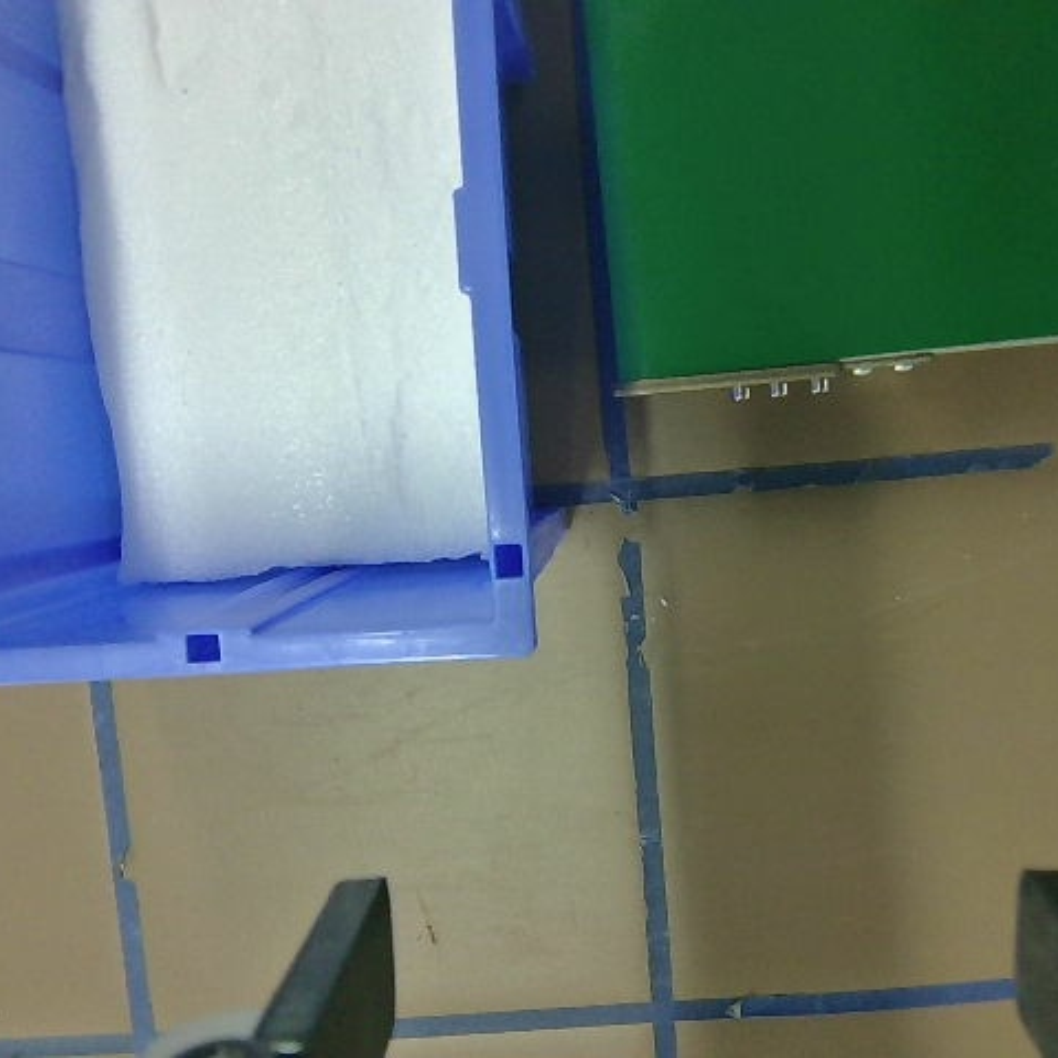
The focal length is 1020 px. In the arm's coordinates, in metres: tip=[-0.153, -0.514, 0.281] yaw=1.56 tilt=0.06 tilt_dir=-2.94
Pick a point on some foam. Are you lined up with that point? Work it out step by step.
Foam: at (265, 144)
Going straight down, the gripper lands at: (659, 630)
Error right in the image ~ -0.151 m
Error up in the image ~ 0.199 m
Image right, in the arm's axes = (cos(yaw), sin(yaw)) = (cos(1.56), sin(1.56)) = (0.011, 1.000)
Image up, in the arm's axes = (-sin(yaw), cos(yaw)) = (-1.000, 0.011)
Move = error right * image right + error up * image up = -0.151 * (0.011, 1.000) + 0.199 * (-1.000, 0.011) = (-0.201, -0.149) m
New position = tip + move = (-0.153, -0.514) + (-0.201, -0.149) = (-0.354, -0.663) m
Distance to move = sqrt((-0.201)**2 + (-0.149)**2) = 0.250 m
Lined up (within 0.02 m)? 0.250 >= 0.02, so no
